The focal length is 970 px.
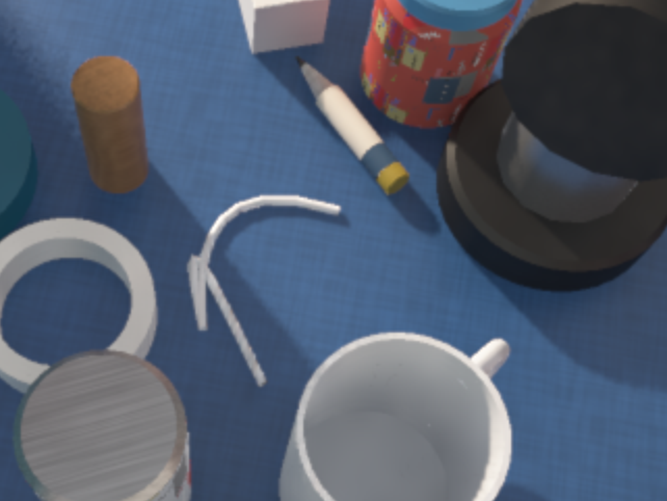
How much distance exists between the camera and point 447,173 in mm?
568

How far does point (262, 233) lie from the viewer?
57.1cm

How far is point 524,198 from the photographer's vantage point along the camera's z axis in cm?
55.3

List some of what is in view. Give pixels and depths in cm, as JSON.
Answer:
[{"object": "marker", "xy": [356, 132], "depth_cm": 59.1}]

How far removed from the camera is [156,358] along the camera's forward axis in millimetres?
528

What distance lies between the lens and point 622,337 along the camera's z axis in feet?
1.862
